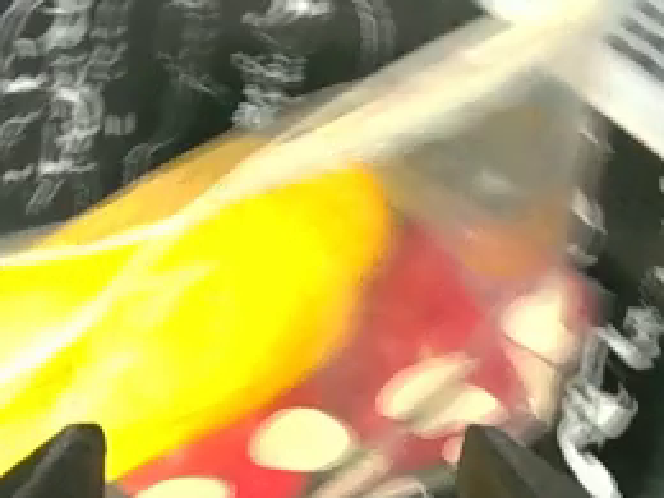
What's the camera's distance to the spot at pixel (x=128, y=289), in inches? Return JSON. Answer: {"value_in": 10.8}
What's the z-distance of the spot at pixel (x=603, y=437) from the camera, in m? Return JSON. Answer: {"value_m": 0.411}
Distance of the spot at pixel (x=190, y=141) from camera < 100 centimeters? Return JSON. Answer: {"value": true}
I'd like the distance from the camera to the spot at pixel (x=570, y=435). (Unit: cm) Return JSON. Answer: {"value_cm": 41.4}
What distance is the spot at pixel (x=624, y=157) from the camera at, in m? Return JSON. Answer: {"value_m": 0.435}
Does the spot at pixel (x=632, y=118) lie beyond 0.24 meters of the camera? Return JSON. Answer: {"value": true}
